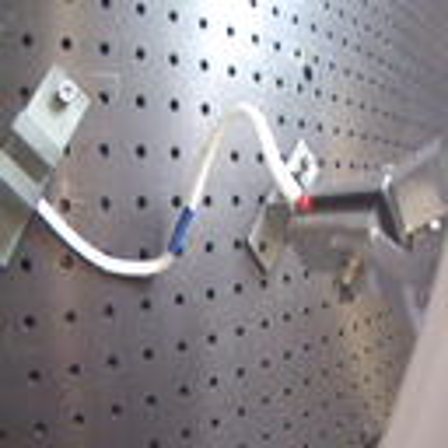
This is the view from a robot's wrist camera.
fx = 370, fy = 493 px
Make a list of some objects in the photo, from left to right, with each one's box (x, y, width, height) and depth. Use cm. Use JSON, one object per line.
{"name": "metal bracket", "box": [0, 66, 91, 200], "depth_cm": 16.8}
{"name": "metal bracket", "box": [248, 140, 70, 130], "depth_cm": 28.8}

